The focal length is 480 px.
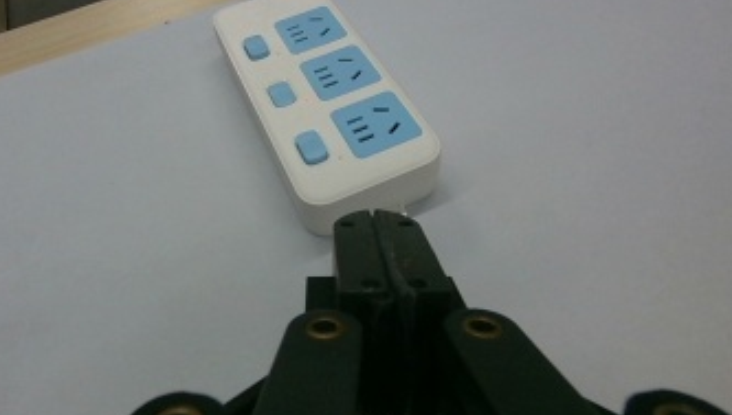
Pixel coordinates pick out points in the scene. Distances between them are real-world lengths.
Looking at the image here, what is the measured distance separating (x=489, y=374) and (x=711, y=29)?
0.337 metres

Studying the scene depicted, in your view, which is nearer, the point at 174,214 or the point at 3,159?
the point at 174,214

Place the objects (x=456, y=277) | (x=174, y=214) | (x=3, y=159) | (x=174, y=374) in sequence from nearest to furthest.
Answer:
(x=174, y=374) → (x=456, y=277) → (x=174, y=214) → (x=3, y=159)

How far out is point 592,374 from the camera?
0.625ft

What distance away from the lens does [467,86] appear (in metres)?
0.283

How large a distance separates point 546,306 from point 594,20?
8.08 inches

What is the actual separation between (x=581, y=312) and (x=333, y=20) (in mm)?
199

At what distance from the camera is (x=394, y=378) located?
0.262 ft

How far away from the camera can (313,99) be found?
24.0 centimetres

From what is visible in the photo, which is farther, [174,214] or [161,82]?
[161,82]

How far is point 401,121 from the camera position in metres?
0.229

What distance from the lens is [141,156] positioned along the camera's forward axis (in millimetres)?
261

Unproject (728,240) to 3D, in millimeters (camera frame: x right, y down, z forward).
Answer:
(161, 15, 222)

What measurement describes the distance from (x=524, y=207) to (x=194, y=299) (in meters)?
0.161

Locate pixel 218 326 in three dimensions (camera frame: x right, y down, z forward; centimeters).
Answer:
(-6.5, 5.2, 20.4)

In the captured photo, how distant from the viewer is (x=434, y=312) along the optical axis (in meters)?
0.079

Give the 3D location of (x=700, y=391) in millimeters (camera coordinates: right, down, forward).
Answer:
(126, 70, 186)

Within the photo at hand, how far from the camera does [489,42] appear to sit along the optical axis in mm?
306

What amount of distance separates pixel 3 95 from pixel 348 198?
0.838 feet

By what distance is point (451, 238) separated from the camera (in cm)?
22.7

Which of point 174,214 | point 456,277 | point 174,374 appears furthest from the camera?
point 174,214

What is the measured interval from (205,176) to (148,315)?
3.13 inches

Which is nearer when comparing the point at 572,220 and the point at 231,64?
the point at 572,220
